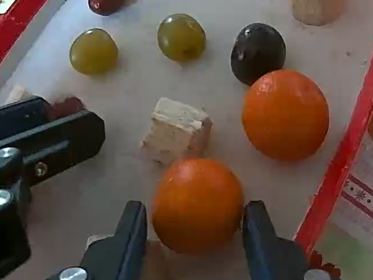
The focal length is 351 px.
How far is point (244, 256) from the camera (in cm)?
13.1
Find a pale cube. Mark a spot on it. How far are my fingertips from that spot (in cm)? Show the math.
Where the fingertips would meet: pixel (195, 221), depth ≈ 12.9 cm
Pale cube: pixel (177, 131), depth ≈ 13.6 cm
Ahead = object depth − fingertip depth = 13.6 − 12.9 = 0.7 cm
Right of the fingertips ≈ -0.7 cm
Down from the fingertips ≈ -3.4 cm
Distance = √(ahead² + right² + down²) = √(0.7² + (-0.7)² + (-3.4)²) = 3.5 cm
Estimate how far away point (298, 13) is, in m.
0.167
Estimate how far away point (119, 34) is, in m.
0.193
